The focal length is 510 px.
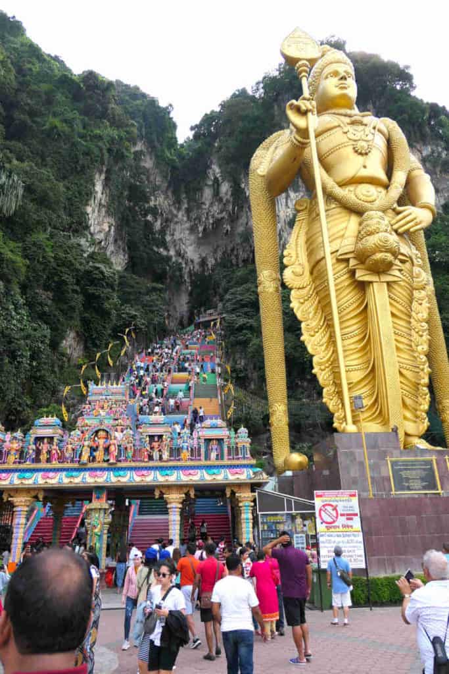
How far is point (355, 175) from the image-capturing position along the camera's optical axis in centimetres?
1001

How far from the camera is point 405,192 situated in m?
10.9

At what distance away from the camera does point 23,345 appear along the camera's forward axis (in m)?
20.0

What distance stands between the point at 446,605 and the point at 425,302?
8335 millimetres

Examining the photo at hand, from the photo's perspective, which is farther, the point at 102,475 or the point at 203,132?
the point at 203,132

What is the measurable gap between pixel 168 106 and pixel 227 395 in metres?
32.2

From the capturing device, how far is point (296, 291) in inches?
395

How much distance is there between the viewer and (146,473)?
11.3 m

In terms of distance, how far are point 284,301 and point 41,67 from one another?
2435 cm

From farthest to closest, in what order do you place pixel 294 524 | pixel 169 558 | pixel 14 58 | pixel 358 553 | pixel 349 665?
pixel 14 58 > pixel 294 524 > pixel 358 553 > pixel 349 665 > pixel 169 558

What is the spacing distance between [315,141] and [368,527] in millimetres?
6877

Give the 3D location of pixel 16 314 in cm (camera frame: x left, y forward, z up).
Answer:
(857, 2080, 93)

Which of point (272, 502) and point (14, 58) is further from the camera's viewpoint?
point (14, 58)

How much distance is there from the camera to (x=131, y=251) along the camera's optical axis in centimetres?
3909

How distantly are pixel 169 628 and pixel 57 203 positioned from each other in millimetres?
27718

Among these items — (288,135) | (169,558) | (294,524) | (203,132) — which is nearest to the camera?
(169,558)

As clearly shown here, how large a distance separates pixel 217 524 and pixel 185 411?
6881mm

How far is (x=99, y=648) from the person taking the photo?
4.97 m

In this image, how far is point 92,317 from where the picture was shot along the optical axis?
27531 millimetres

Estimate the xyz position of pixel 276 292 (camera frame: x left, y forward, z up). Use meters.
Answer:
(-1.12, 10.86, 0.95)

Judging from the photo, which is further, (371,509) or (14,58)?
(14,58)

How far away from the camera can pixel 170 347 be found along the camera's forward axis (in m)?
32.4

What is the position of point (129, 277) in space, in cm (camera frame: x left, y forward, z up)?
(656, 3506, 412)
